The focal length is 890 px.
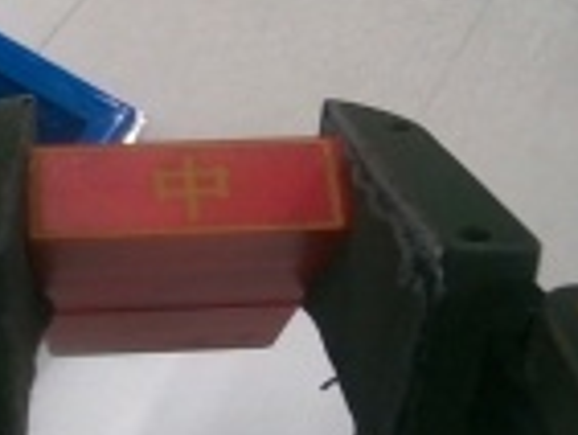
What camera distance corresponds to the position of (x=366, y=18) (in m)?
0.254

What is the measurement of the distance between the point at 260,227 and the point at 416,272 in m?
0.020

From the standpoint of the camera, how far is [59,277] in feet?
0.329

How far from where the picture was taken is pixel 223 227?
0.326ft

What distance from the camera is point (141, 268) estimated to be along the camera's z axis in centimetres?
10.2

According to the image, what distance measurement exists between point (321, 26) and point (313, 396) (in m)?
0.104

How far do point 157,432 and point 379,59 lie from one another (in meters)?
0.119

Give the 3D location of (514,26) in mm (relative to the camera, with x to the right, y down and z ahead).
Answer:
(60, -52, 265)

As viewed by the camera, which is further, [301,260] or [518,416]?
[301,260]

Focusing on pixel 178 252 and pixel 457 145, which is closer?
pixel 178 252

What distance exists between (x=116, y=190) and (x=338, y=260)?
2.7 centimetres

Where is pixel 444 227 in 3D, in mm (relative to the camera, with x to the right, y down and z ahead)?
(14, 1, 88)

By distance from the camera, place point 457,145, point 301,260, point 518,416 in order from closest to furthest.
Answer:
point 518,416
point 301,260
point 457,145

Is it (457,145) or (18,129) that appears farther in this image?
(457,145)

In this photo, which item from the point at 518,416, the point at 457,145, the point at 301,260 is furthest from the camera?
the point at 457,145

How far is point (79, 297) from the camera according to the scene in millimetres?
105

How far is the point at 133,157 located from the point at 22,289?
0.067ft

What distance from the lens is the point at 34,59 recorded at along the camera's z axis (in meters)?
0.203

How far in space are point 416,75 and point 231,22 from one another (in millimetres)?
51

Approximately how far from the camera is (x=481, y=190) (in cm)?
9.6

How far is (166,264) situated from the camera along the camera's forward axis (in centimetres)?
10.2

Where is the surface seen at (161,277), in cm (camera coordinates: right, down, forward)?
(-1.5, 0.7, 10.4)

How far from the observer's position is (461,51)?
256 mm
